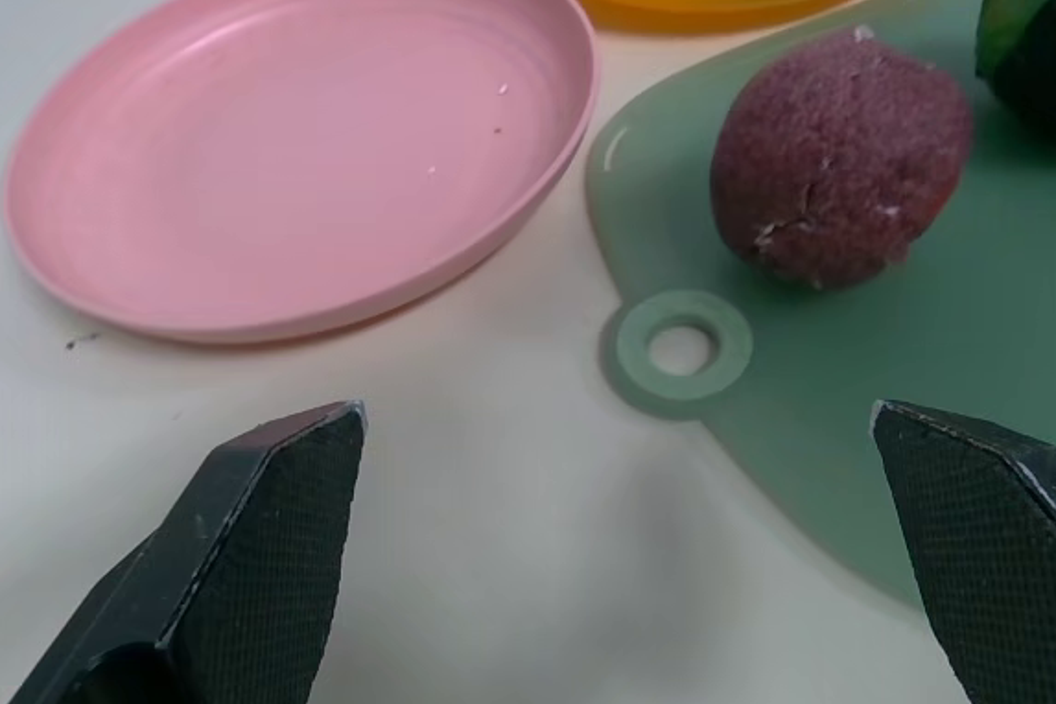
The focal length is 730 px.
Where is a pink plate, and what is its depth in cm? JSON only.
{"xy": [295, 140], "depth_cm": 26.1}
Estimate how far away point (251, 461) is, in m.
0.073
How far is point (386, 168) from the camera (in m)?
0.246
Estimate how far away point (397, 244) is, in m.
0.223
